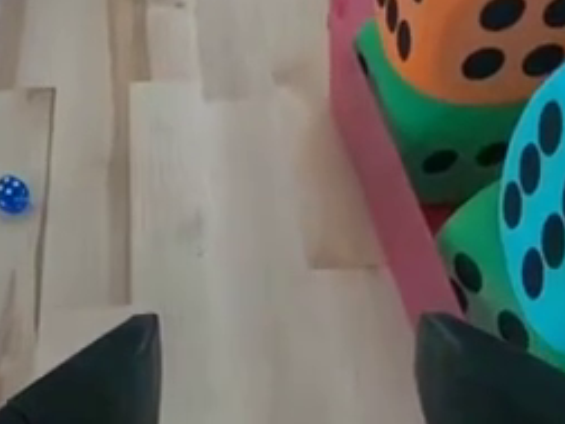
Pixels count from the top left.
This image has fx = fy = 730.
Operator: How far is the spot at (323, 223) located from the spot at (258, 102)? (Unit: cm)
Robot: 9.5
Operator: How far is the spot at (227, 93) located from the spot at (16, 212)? (Unit: cm)
Robot: 14.3
Operator: How far is the spot at (252, 41) located from the spot at (557, 25)? (Unit: cm)
Robot: 22.0
Operator: What's the camera-distance offset of the spot at (227, 93) beyond the spot at (557, 25)? (Unit: cm)
Robot: 14.5
Operator: what is distance of the spot at (252, 41) to the camera
(Unit: cm)
Robot: 46.5
Operator: Find the depth of the spot at (323, 223). (Unit: cm)
Robot: 37.9
Operator: Please report how much more distance separates the camera from the spot at (258, 102) than from the spot at (388, 344). (Unit: cm)
Robot: 9.3
